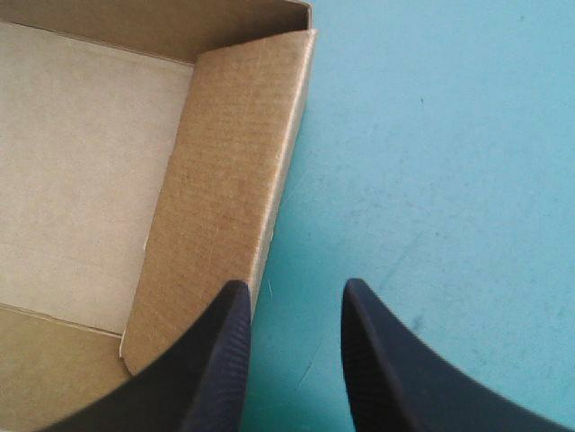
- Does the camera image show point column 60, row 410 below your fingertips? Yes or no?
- Yes.
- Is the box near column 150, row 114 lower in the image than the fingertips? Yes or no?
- No.
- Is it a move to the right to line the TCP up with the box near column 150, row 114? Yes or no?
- no
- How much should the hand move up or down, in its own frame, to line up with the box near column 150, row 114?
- It's 2.0 cm up in the gripper's frame.
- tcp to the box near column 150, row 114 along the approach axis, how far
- Roughly 18.4 cm ahead of the tips.
